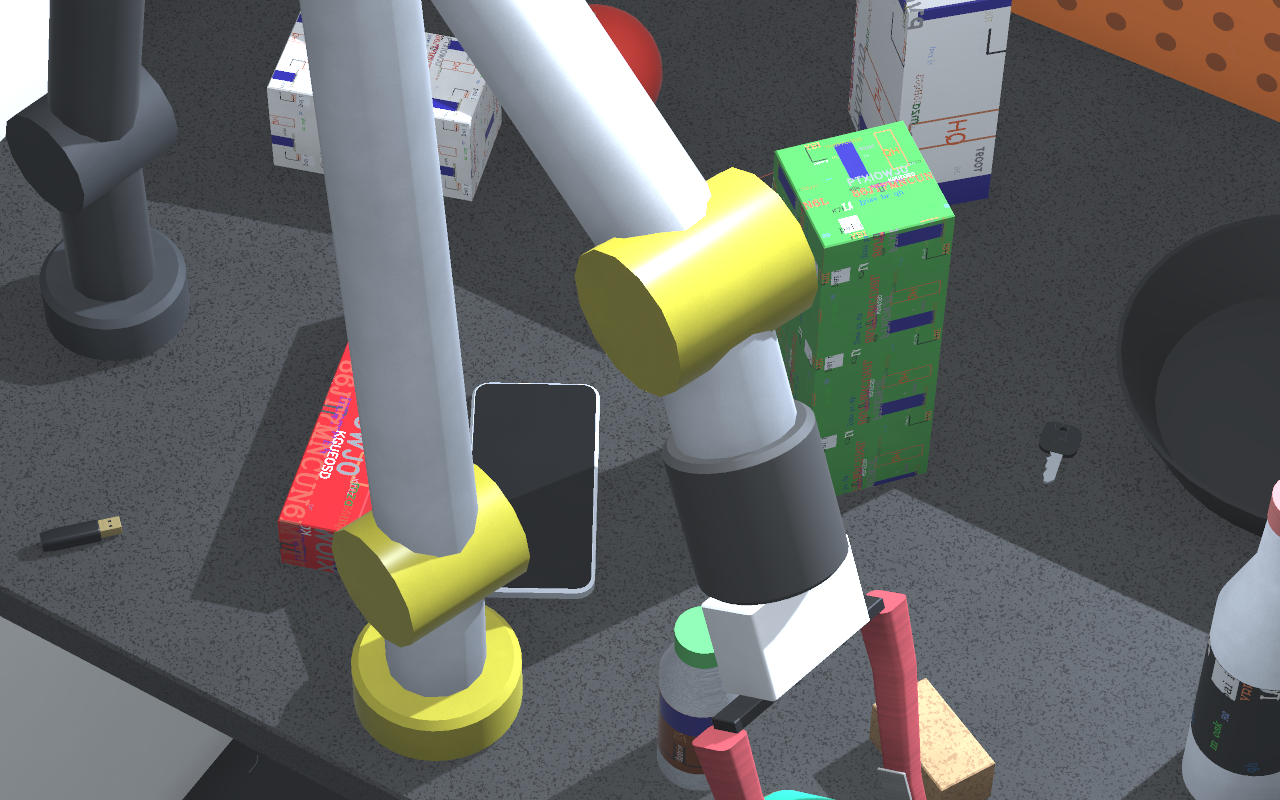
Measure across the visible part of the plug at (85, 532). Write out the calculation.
Real span ≈ 4.4 cm
Endpoints: (41, 542), (120, 525)
Span in the image = √((120 - 41)² + (542 - 525)²) = 81 px
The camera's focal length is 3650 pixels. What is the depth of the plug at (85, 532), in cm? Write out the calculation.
Distance from the camera = focal length · real span / span in the image = 3650 · 4.4 / 81 = 198.3 cm
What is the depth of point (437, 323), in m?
1.719
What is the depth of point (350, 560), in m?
1.849
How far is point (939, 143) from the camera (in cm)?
215.1
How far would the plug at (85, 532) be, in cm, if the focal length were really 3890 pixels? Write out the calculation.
Distance from the camera = focal length · real span / span in the image = 3890 · 4.4 / 81 = 211.3 cm
